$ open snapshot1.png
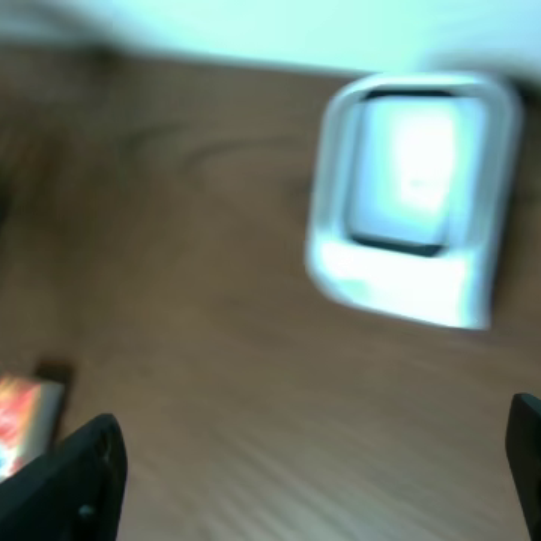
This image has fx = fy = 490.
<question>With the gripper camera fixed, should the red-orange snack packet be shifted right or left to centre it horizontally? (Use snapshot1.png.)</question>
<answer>right</answer>
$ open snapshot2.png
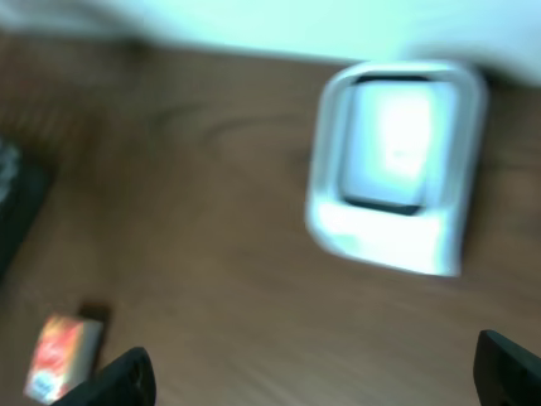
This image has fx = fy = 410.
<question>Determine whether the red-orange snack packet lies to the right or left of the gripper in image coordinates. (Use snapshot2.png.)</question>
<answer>left</answer>
